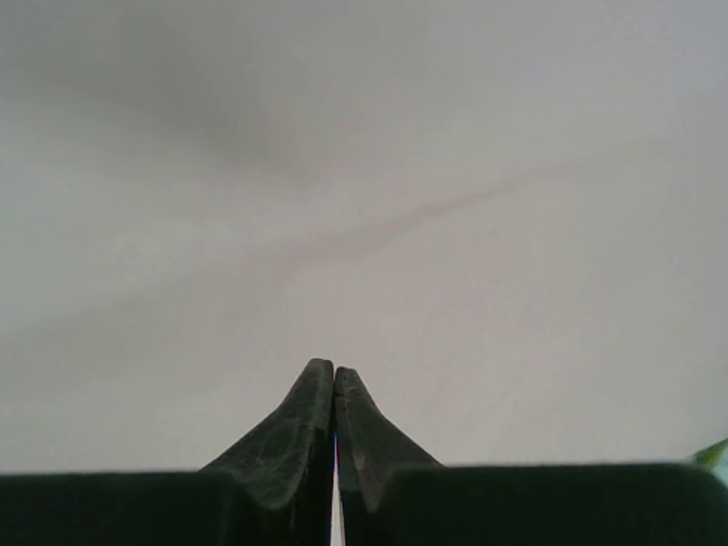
What is the distance between the camera and pixel <231, 200>? Tell me briefly.
=> Estimated at 18.7 centimetres.
At what distance from the camera does pixel <33, 207> appear? Tell me briefly.
=> About 15.7 centimetres from the camera.
Depth to pixel <238, 317>, please. Tell me briefly.
=> Somewhere near 20.7 centimetres.
Is the separation between pixel <286, 162> and the camera under 30 centimetres?
=> yes
Is pixel <596, 134> more in the foreground than pixel <209, 378>?
=> no
What is the distance between the camera and pixel <468, 386>? Tell me briefly.
=> It's roughly 28.8 centimetres from the lens.
